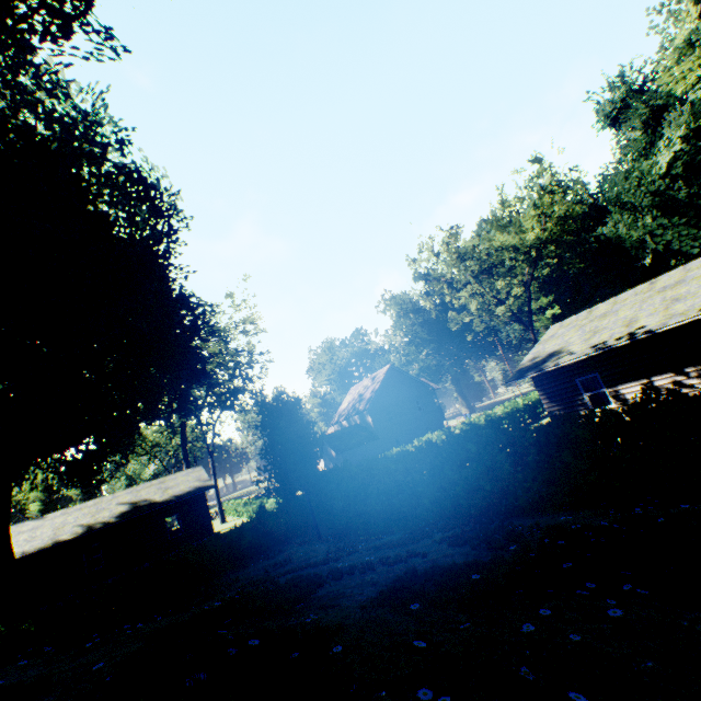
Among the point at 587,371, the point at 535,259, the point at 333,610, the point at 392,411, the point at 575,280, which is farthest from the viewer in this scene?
the point at 575,280

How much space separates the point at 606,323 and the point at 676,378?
3740 millimetres

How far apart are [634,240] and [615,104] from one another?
1853 cm

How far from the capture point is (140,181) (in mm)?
16656

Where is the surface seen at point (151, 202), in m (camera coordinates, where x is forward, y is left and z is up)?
(17.25, 9.78, 7.30)

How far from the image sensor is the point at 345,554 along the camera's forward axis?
370 inches

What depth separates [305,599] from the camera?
386cm

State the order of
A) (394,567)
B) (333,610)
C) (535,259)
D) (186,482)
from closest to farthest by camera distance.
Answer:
(333,610), (394,567), (186,482), (535,259)

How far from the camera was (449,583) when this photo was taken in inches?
125

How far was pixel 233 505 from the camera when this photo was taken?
147 ft

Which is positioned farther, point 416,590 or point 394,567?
point 394,567

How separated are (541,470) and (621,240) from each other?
58.4 metres

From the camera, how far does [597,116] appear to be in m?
49.1

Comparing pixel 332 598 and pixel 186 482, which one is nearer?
pixel 332 598

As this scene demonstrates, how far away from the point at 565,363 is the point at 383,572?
564 inches

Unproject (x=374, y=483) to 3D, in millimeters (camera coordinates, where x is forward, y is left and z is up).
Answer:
(14891, -1000, -5654)

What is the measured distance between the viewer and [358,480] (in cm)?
1599

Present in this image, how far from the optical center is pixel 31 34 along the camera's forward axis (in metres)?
8.23

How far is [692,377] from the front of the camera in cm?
1294

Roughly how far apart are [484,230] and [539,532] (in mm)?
69279

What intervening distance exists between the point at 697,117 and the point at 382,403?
147 ft

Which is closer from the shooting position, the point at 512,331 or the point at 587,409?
the point at 587,409

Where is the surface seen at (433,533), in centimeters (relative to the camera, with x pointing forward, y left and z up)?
(862, -203, -451)
